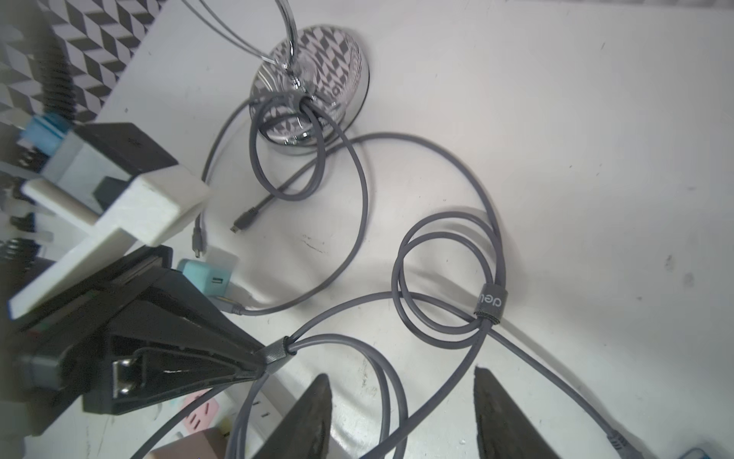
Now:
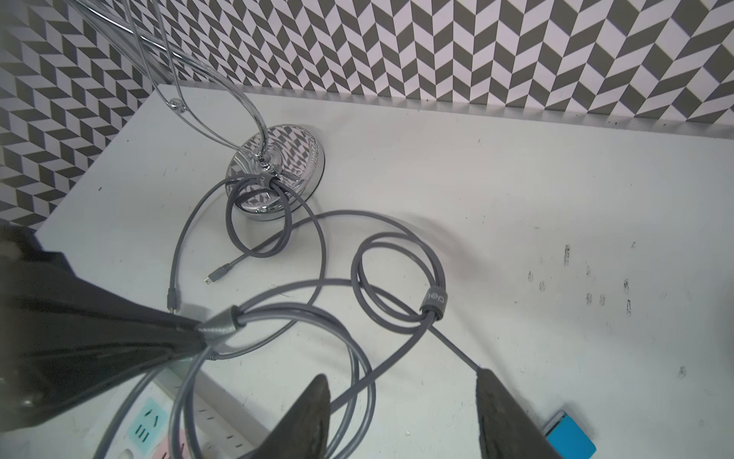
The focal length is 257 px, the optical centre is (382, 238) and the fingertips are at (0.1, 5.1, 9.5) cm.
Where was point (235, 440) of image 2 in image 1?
[269, 417]
